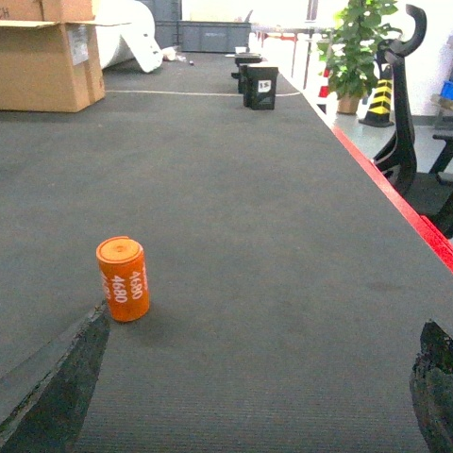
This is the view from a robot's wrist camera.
**Looking at the picture, what's the actual width of the orange cap at (122,277)? Tell me briefly.**
Around 0.043 metres, I'd say.

**Along its longest axis, how long is the orange cap at (122,277)? Tell me briefly.**
It's about 0.090 metres long.

